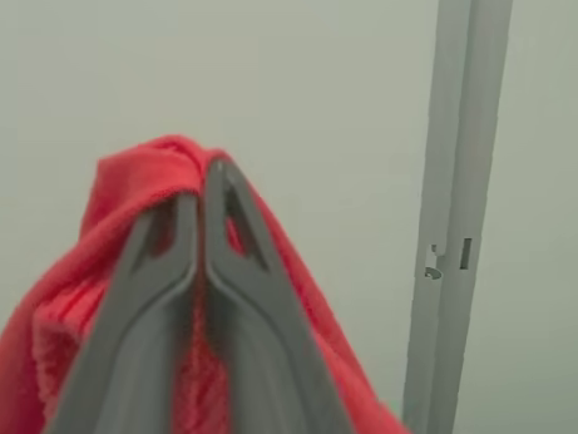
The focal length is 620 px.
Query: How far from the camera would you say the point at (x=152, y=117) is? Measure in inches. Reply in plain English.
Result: From the lens, the point at (x=152, y=117) is about 21in away.
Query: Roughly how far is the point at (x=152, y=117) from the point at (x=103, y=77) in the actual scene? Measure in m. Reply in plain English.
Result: The distance separating the point at (x=152, y=117) and the point at (x=103, y=77) is roughly 0.06m.
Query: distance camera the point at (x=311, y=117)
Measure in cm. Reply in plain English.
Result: The point at (x=311, y=117) sits 58cm from the camera.
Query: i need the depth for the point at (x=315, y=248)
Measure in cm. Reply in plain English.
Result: The point at (x=315, y=248) lies at roughly 63cm from the camera.
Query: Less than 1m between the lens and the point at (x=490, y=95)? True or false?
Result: true
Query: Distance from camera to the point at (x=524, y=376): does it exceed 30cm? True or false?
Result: true
